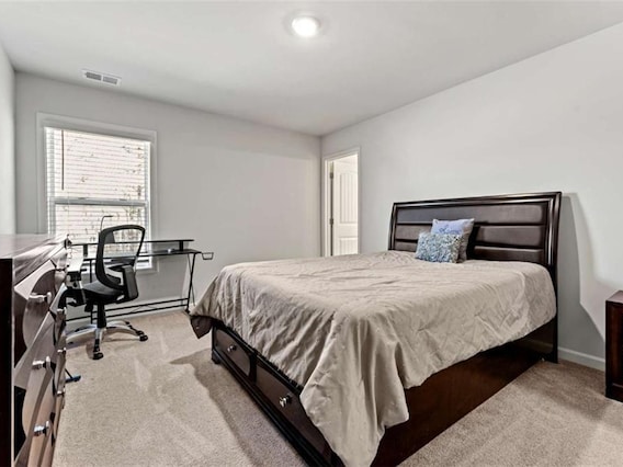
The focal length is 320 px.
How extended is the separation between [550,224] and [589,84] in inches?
43.9

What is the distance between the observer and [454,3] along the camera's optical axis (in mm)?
2085

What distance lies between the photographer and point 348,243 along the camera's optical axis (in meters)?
5.46

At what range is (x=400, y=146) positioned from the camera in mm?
3939

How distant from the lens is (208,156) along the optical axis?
13.9 ft

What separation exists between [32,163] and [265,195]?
258cm

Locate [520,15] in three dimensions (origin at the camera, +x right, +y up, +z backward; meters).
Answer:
(1.47, 1.53, -2.19)

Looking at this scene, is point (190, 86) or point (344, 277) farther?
point (190, 86)

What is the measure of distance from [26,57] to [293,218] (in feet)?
11.1

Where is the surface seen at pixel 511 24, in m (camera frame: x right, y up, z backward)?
(1.47, 1.53, -2.29)

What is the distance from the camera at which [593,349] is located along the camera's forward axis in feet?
7.92

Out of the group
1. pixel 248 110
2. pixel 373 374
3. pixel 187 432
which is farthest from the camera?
pixel 248 110

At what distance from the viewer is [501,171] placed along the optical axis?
9.69ft

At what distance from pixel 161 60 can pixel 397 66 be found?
2136 mm

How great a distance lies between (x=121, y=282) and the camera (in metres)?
2.97

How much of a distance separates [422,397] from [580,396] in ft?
4.33

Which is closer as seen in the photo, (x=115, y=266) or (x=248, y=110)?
(x=115, y=266)

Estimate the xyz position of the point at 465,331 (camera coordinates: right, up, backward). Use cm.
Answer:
(81, -51, -164)

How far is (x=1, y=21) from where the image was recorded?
2.40 m

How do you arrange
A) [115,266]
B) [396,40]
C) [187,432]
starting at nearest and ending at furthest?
[187,432] → [396,40] → [115,266]

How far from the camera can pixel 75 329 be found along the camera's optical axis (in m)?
3.34

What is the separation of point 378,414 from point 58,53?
3.66 meters

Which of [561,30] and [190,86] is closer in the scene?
[561,30]
